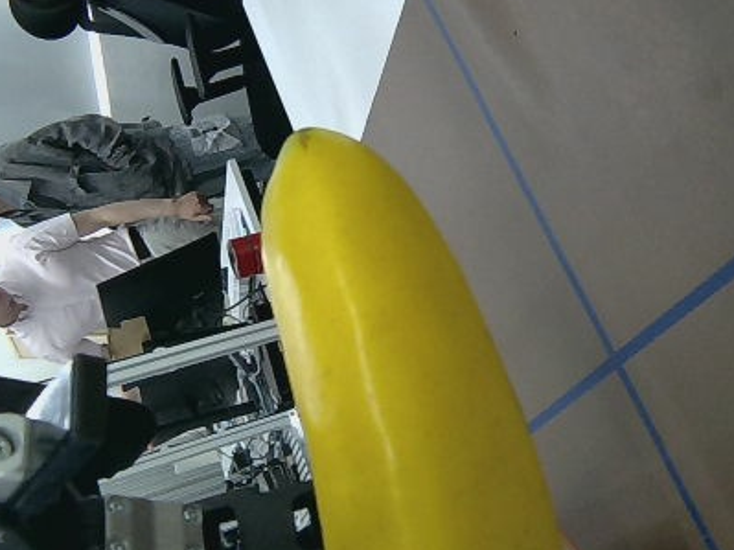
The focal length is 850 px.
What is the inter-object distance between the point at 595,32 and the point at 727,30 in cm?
11.8

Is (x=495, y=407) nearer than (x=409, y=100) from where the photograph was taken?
Yes

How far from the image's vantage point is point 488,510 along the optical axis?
16.1 cm

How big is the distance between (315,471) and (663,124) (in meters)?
0.420

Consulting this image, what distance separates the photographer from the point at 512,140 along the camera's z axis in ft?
2.301

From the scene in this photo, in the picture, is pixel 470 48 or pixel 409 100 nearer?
pixel 470 48

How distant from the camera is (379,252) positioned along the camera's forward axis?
18.5cm

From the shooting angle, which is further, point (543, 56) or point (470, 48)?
point (470, 48)

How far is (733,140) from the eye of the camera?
0.478m

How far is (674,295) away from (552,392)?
8.40 inches

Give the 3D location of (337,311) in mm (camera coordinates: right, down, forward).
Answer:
(-6, 8, 181)

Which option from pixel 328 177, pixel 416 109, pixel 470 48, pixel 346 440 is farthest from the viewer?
pixel 416 109

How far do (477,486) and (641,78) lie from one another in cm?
43.7

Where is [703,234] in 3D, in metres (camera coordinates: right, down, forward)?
(0.208, -0.025, 0.520)

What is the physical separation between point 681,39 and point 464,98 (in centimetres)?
28.1

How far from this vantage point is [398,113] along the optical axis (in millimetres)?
902

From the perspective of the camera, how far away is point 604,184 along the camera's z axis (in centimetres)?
60.0

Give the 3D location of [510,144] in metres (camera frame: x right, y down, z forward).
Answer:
(0.120, -0.110, 0.706)

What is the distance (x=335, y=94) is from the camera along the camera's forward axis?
136.8cm

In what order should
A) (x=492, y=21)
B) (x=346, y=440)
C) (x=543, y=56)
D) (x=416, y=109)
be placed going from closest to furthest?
1. (x=346, y=440)
2. (x=543, y=56)
3. (x=492, y=21)
4. (x=416, y=109)

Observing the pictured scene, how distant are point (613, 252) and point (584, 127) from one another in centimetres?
9.3

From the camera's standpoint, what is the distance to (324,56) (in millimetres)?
1369

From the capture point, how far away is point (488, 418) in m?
0.170
